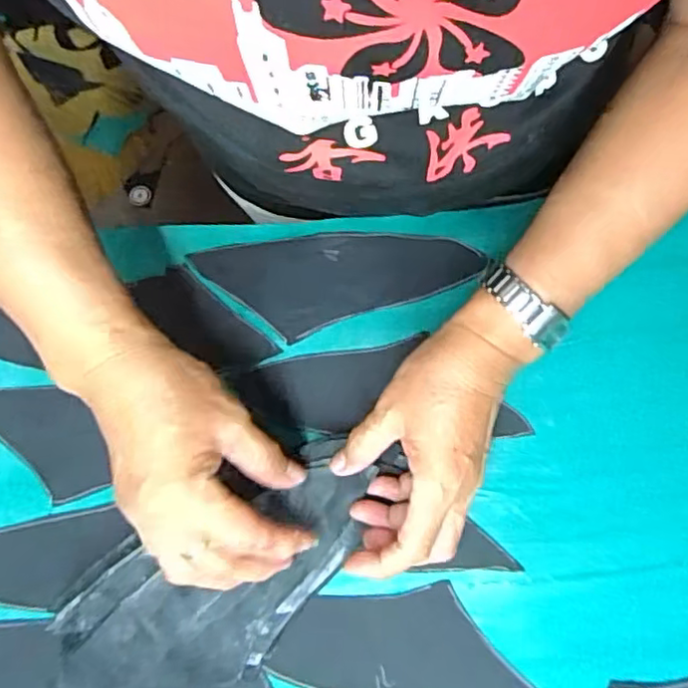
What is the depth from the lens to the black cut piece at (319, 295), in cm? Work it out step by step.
Edges: (232, 296), (487, 260)
Actual span across the view ≈ 18.2 cm
Apparent span = √((487 - 232)² + (296 - 260)²) = 258 px
Focal length ≈ 640 px
Depth = focal length · actual span / apparent span = 640 · 18.2 / 258 = 45.1 cm
